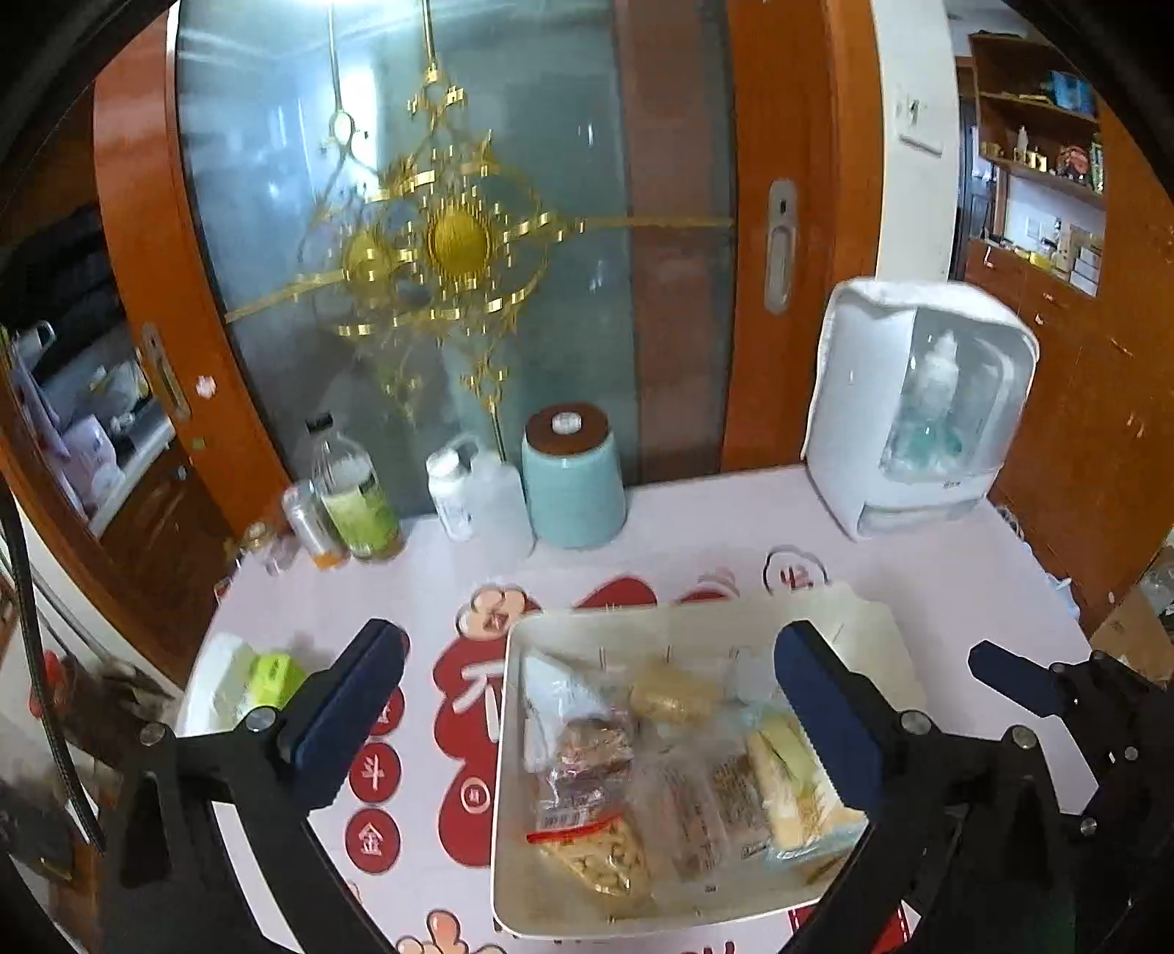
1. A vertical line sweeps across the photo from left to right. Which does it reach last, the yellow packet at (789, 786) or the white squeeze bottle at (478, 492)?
The yellow packet
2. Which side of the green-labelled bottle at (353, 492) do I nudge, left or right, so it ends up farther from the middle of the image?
Right
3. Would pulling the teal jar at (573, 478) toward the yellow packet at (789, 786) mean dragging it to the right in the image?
Yes
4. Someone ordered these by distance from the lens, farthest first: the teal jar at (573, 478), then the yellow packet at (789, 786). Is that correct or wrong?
Correct
